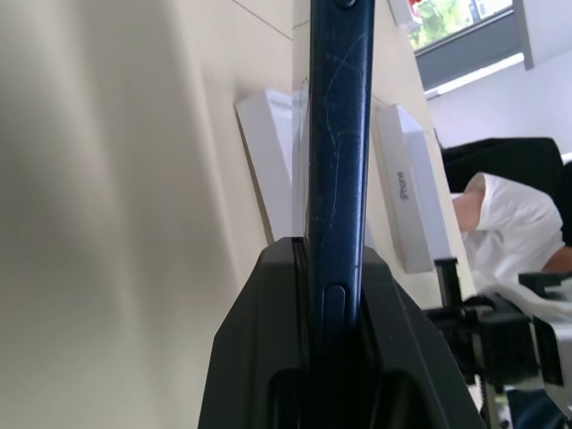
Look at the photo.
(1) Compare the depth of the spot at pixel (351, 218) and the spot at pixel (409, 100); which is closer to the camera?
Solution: The spot at pixel (351, 218).
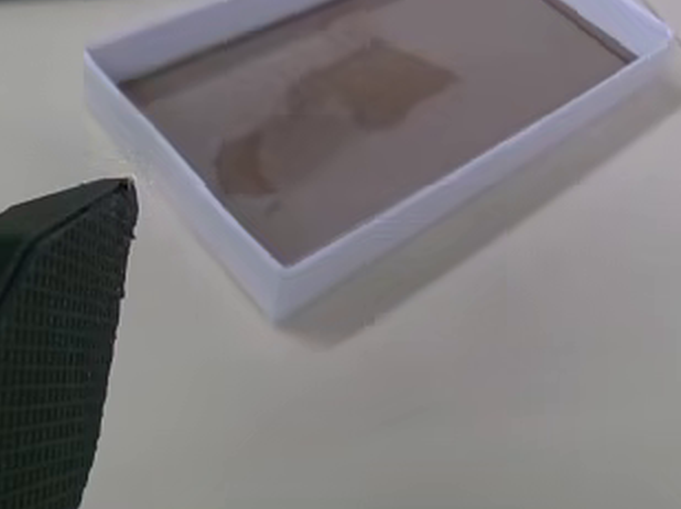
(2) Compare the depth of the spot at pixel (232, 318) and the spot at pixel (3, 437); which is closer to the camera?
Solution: The spot at pixel (3, 437).
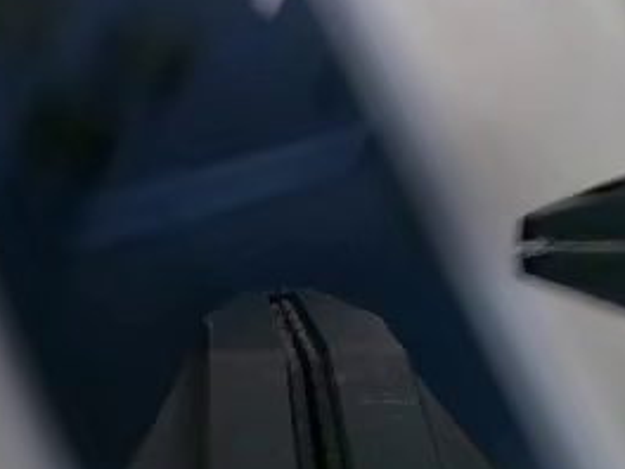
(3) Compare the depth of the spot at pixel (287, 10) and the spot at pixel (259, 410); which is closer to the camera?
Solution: The spot at pixel (259, 410).
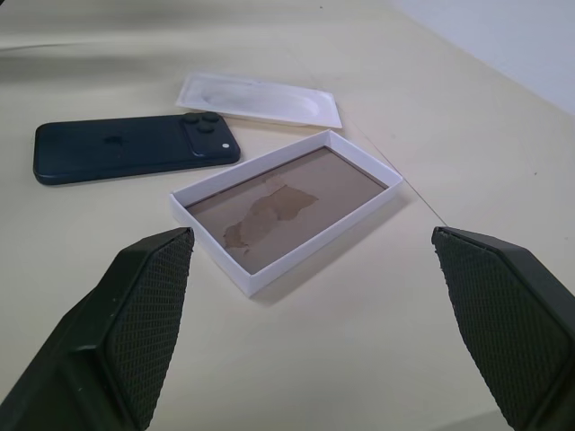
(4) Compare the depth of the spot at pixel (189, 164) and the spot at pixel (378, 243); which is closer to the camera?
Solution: The spot at pixel (378, 243).
